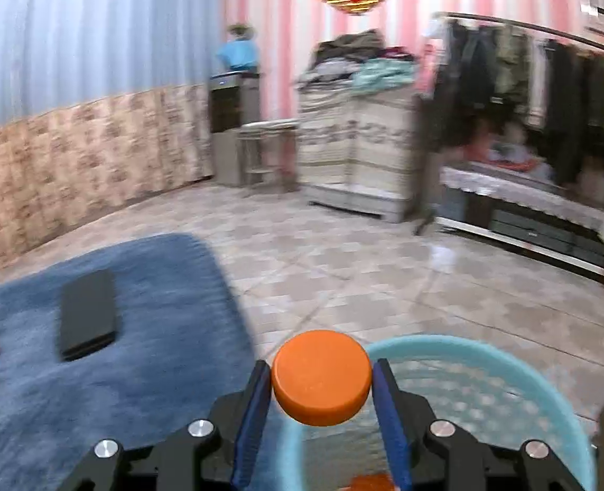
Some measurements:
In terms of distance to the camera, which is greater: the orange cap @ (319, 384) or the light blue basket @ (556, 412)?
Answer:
The farther one is the light blue basket.
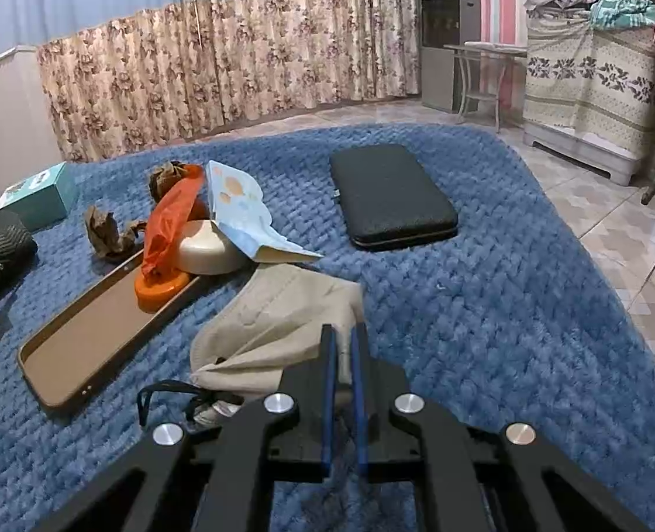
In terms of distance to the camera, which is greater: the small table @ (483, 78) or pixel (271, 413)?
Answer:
The farther one is the small table @ (483, 78).
